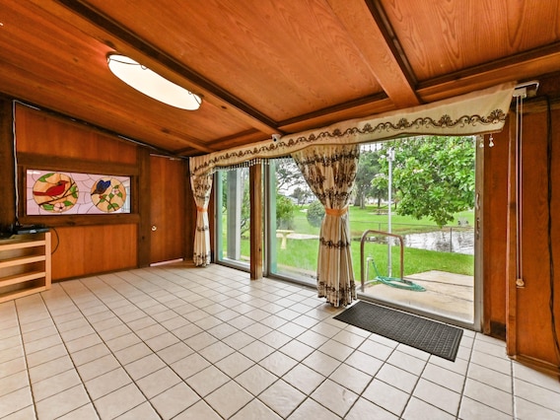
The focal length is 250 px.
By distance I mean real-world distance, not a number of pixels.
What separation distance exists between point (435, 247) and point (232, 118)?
2813 mm

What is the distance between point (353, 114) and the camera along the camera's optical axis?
262 cm

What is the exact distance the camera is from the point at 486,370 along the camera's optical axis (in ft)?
6.10

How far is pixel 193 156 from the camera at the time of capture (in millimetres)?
4885

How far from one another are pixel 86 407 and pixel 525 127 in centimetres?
351

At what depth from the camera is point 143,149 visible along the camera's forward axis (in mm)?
4435

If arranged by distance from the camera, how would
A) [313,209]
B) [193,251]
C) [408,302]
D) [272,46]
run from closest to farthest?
1. [272,46]
2. [408,302]
3. [313,209]
4. [193,251]

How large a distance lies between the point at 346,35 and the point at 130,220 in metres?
4.32

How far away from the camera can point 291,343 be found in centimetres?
214

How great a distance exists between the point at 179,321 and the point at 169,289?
1038 millimetres

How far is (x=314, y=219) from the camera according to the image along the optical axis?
3.58m

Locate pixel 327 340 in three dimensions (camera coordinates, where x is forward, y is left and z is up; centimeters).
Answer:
(220, -41, -114)

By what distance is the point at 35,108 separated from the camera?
3.27 metres

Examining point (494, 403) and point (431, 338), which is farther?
point (431, 338)

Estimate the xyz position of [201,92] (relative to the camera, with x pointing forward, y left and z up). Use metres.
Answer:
(2.31, 0.74, 1.11)

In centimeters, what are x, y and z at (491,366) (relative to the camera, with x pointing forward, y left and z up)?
(190, -154, -114)

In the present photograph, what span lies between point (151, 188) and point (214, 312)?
301 centimetres

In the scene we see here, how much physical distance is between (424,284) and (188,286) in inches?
120

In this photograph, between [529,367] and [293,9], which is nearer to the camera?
[293,9]

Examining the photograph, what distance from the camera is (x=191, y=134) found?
3.81 meters

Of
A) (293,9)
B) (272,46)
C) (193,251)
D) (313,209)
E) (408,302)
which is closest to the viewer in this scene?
(293,9)

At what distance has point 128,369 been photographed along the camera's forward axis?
175cm

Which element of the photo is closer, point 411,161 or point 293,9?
point 293,9
